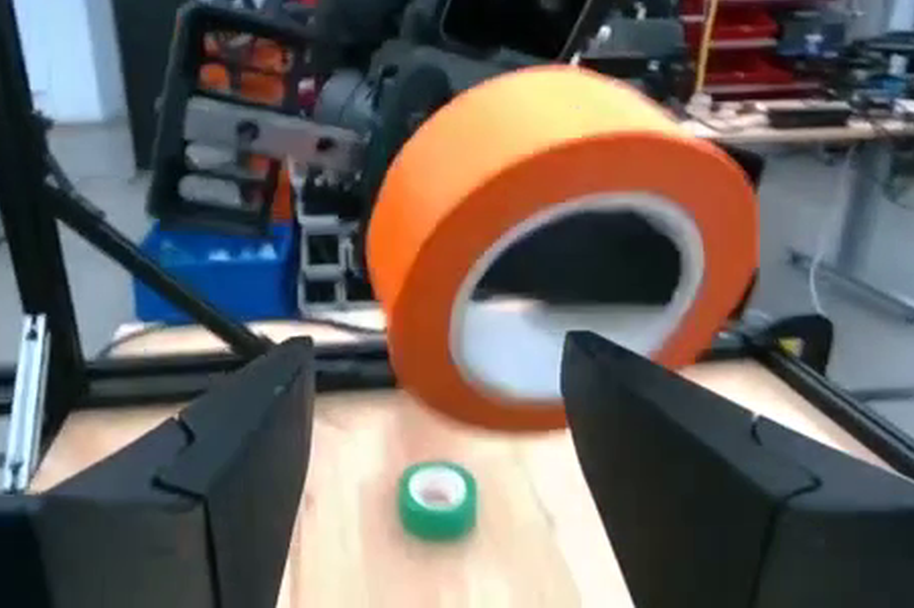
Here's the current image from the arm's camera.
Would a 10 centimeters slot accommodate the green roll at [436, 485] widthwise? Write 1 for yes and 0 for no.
1

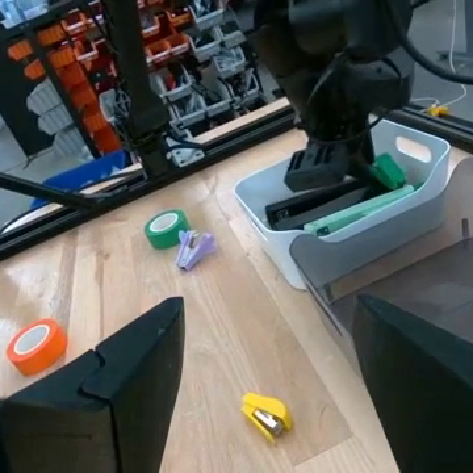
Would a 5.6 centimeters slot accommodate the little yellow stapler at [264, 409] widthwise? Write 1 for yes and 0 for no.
1

